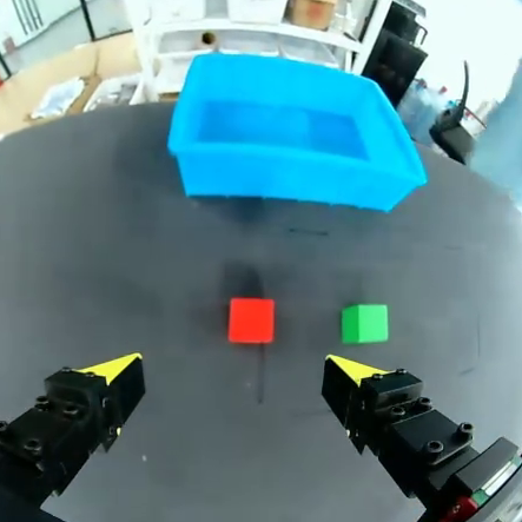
Question: Could you tell me the width of the red cube at column 250, row 321?
(A) 7.0 cm
(B) 1.5 cm
(C) 3.3 cm
Answer: (C) 3.3 cm

Question: please estimate depth for the green cube at column 364, row 323
(A) 17.3 cm
(B) 32.3 cm
Answer: (A) 17.3 cm

Question: What's the distance to the red cube at column 250, row 321 from the camera position?
(A) 11.2 cm
(B) 25.6 cm
(C) 16.9 cm
(D) 38.6 cm
Answer: (C) 16.9 cm

